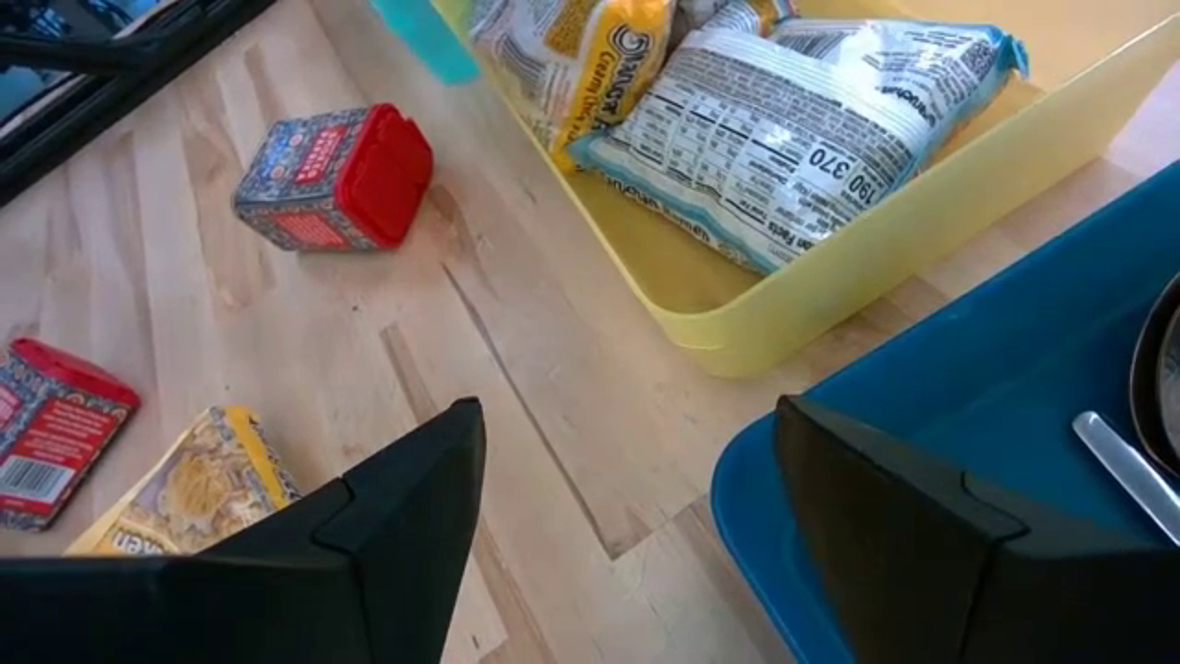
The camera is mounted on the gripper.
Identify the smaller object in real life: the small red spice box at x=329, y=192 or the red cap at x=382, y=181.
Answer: the red cap
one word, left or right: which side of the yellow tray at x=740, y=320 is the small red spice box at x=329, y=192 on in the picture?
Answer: left
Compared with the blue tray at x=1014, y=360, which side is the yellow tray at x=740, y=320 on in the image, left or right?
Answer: left
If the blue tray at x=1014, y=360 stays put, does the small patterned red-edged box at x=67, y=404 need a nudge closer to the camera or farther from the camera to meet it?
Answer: closer
